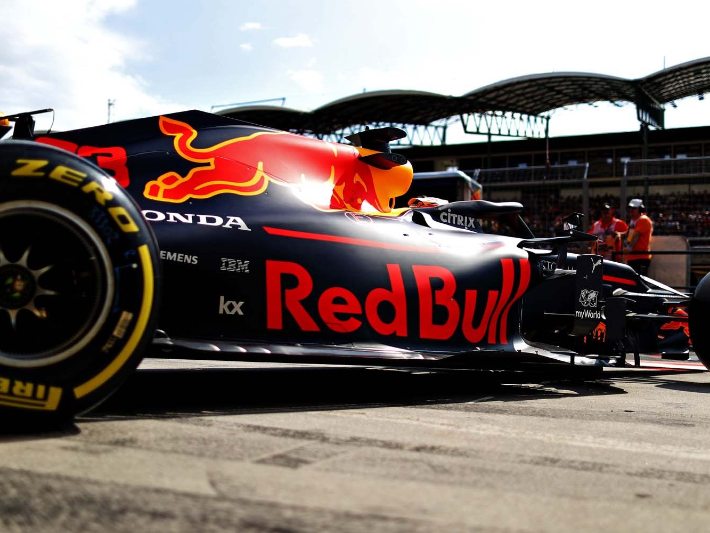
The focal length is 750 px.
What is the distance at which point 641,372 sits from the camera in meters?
6.66

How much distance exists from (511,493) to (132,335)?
1.31 m

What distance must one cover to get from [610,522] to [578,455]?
0.77 meters

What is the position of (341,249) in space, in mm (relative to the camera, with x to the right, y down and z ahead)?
(-65, -85, 3667)

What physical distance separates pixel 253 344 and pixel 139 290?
0.84m

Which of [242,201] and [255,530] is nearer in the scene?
[255,530]

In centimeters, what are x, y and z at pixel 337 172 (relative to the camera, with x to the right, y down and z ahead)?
(-10, -54, 431)

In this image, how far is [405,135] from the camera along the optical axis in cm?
464

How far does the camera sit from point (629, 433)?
10.0 ft

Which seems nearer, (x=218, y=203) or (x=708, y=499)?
(x=708, y=499)

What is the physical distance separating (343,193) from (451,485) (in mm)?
2496

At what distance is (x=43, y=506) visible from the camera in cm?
161

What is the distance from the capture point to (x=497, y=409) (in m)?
3.57

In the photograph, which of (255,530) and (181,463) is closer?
(255,530)

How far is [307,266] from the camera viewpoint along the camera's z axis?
11.5 ft

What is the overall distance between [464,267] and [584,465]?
194 centimetres

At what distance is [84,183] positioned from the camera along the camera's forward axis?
2453mm

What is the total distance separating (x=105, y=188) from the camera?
2.51m

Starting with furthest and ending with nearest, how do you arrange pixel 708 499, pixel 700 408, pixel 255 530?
pixel 700 408, pixel 708 499, pixel 255 530

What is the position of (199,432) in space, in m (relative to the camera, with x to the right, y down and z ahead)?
(-0.52, 0.56, 2.51)

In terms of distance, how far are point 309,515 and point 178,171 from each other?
2.22 metres

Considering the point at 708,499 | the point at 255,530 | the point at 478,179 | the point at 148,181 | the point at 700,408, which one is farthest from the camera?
the point at 478,179

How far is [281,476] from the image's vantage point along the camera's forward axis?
6.46ft
